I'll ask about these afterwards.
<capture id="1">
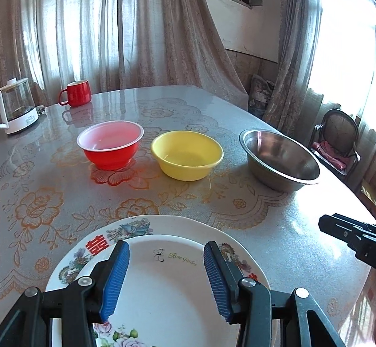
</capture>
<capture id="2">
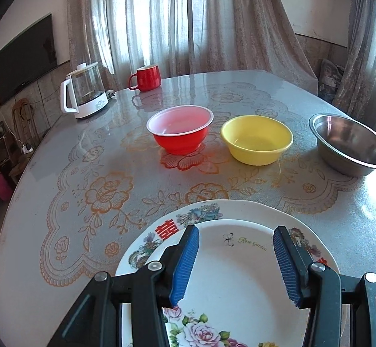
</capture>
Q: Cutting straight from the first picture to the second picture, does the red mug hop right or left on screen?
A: Right.
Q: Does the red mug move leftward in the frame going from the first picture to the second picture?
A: No.
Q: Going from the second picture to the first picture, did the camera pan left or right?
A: Right.
